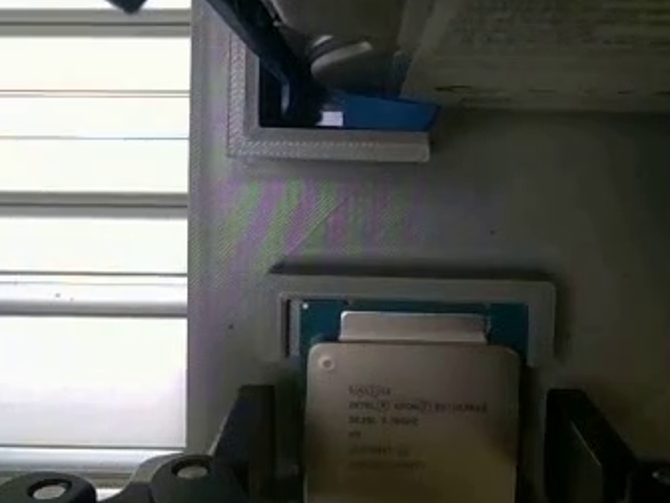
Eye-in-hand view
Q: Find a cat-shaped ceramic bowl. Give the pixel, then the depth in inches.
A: I don't see a cat-shaped ceramic bowl.
Q: Depth reading at the spot at pixel x=264, y=68?
A: roughly 5.0 in
Q: Point to the cpu.
A: x=409, y=434
Q: How far into the scene is the spot at pixel x=166, y=420, counting from the camera?
A: roughly 7.1 in
